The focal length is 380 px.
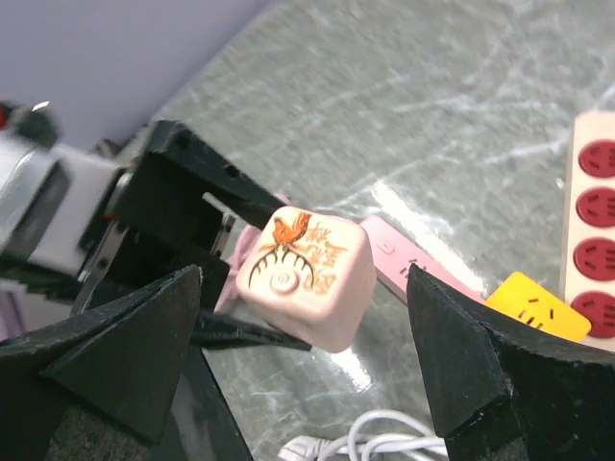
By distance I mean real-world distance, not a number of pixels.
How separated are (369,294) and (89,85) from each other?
1.989 ft

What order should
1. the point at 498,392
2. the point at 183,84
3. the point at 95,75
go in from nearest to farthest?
the point at 498,392
the point at 95,75
the point at 183,84

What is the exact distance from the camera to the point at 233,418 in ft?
1.360

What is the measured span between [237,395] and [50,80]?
534 millimetres

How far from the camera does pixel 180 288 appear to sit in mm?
128

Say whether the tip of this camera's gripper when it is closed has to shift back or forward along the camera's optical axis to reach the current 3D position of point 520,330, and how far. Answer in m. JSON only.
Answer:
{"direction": "back", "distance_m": 0.064}

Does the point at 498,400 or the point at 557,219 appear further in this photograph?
the point at 557,219

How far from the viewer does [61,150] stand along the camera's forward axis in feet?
0.552

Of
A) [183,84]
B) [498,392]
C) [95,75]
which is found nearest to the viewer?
[498,392]

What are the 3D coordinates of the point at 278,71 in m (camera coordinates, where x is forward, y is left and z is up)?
(0.554, 0.053, 0.231)

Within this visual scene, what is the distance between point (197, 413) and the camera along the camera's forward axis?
42.8 cm

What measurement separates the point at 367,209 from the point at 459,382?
342 mm

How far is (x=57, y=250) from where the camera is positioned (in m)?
0.176

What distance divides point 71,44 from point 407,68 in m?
0.482

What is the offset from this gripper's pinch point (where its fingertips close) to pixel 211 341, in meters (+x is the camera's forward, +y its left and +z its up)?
(0.070, 0.054, -0.047)

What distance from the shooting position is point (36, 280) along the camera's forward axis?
0.183 m

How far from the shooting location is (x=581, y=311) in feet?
0.967

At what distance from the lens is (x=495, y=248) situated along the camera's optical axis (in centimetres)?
36.4

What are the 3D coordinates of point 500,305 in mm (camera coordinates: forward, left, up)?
(269, -133, -55)

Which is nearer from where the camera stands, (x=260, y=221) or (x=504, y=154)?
(x=260, y=221)

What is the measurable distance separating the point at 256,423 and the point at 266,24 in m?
0.569

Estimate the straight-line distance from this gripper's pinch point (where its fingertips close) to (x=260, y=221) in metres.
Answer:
0.105

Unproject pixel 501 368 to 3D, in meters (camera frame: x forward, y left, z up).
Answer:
(0.072, -0.036, -0.027)

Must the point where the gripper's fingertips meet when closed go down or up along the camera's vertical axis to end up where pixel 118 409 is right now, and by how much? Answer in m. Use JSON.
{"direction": "down", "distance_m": 0.025}

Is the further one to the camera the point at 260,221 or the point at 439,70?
the point at 439,70

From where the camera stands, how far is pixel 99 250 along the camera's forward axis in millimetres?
191

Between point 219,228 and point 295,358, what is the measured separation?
204mm
